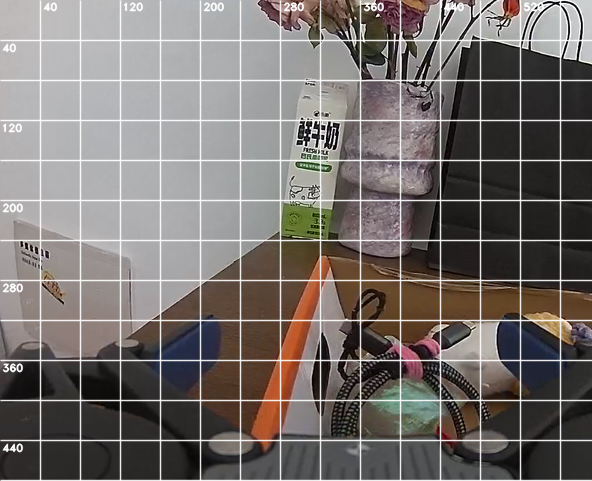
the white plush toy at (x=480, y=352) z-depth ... 26 centimetres
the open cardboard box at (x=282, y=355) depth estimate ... 19 centimetres
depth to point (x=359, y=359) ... 22 centimetres
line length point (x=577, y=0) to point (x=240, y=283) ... 67 centimetres
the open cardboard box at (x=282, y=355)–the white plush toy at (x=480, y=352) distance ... 14 centimetres
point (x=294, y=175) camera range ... 62 centimetres
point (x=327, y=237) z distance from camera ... 64 centimetres
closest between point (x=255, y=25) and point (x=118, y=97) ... point (x=255, y=25)
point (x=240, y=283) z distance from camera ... 46 centimetres
